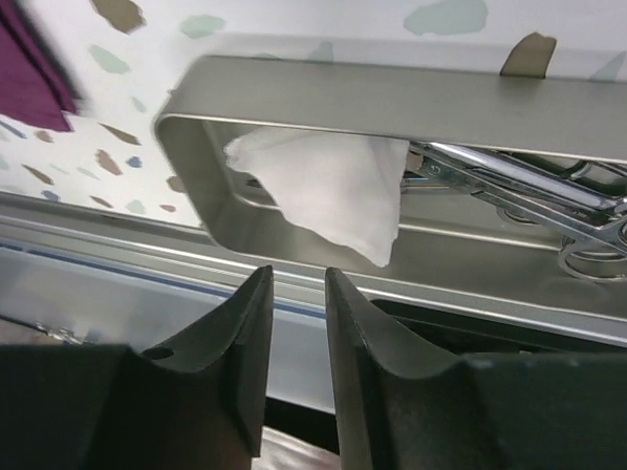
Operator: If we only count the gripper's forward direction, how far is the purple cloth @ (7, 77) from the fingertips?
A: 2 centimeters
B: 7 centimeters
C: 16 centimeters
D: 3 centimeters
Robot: B
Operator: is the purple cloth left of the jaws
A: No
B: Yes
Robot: B
